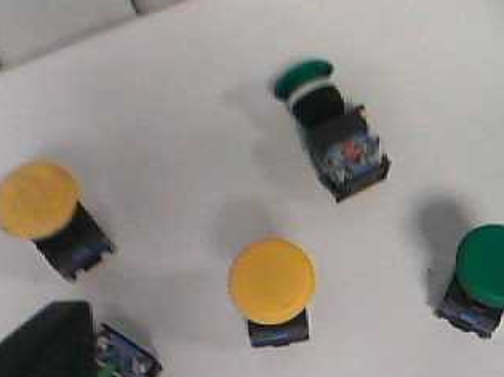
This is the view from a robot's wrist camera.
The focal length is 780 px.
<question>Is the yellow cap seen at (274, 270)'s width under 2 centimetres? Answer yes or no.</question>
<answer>no</answer>
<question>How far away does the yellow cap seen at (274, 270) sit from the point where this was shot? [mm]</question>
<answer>Estimated at 351 millimetres.</answer>
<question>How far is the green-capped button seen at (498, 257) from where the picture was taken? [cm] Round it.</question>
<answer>Around 36 centimetres.</answer>
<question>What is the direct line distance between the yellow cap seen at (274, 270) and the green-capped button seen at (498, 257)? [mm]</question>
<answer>Just about 102 millimetres.</answer>
